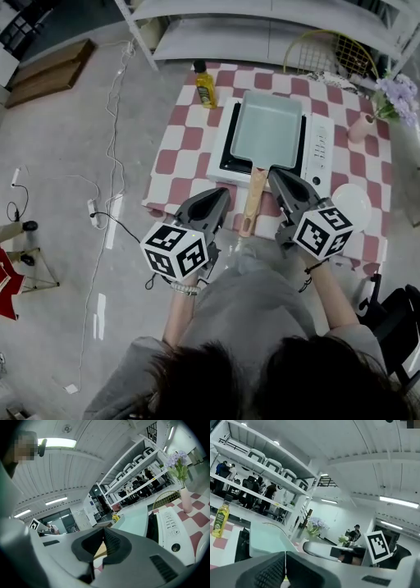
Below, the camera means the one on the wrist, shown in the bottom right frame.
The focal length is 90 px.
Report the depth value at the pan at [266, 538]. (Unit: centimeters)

~29 centimeters

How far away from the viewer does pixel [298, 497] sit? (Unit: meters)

~2.05 meters

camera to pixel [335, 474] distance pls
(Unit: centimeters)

~314 centimeters

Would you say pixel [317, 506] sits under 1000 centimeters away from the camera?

yes

